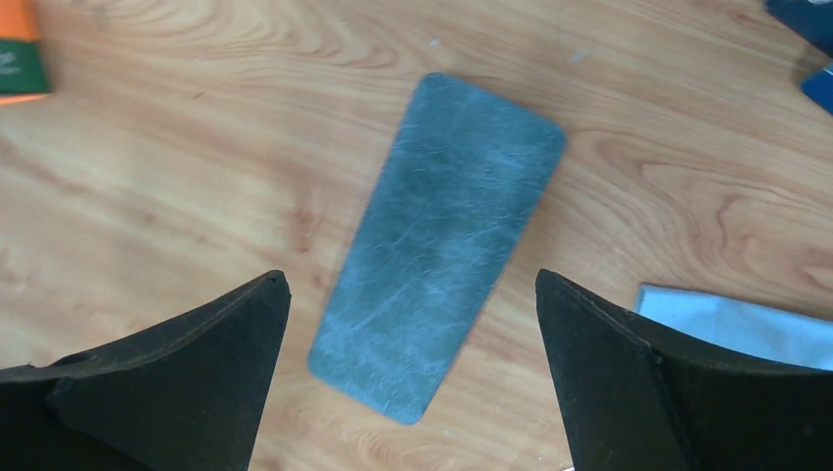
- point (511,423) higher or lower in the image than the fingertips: lower
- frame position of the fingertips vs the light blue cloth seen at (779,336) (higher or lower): higher
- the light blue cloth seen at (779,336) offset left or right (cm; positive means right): 16.4
